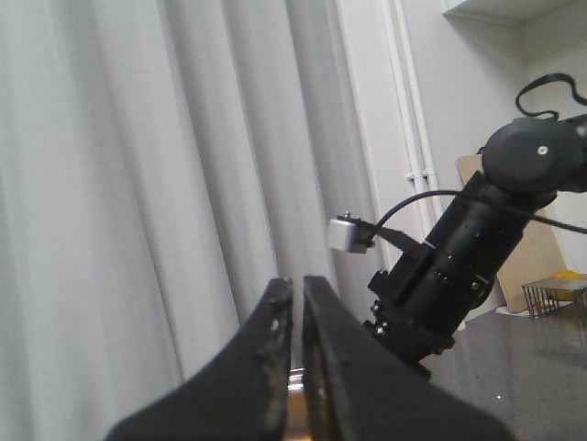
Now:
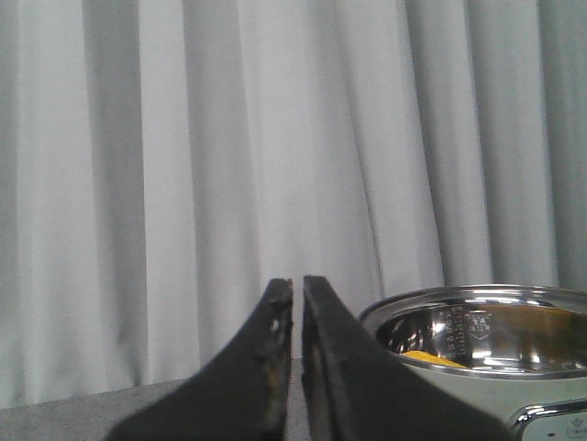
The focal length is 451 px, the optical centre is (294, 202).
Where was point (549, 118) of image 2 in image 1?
[323, 192]
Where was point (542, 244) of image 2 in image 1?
hidden
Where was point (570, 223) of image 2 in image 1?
[350, 283]
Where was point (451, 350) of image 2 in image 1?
out of view
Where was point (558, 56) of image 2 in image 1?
[324, 138]
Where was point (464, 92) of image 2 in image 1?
[248, 171]
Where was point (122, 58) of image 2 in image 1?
out of view
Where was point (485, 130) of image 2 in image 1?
[272, 205]
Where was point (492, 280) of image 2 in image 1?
hidden
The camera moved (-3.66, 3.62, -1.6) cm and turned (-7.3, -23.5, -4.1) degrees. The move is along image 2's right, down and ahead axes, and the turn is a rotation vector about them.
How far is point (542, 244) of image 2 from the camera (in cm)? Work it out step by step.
Match in image 1: hidden, so can't triangulate
Estimated depth ≈ 81.0 cm
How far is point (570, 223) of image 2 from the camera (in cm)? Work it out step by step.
Match in image 1: (350, 283)
Lens distortion: small
With the camera's turn undone = (350, 283) rotated by (7.3, 23.5, 4.1) degrees = (553, 243)
Shift in y = 243 − 223 = 20 px
Pixels from centre = 243 − 202 = 41 px
Depth = (focal length × move down − pixels from centre × move ahead) / shift = (451 × 3.62 − 41 × (-1.6)) / 20 = (1632.62 − (-65.6)) / 20 = 1698.22 / 20 = 84.9 cm
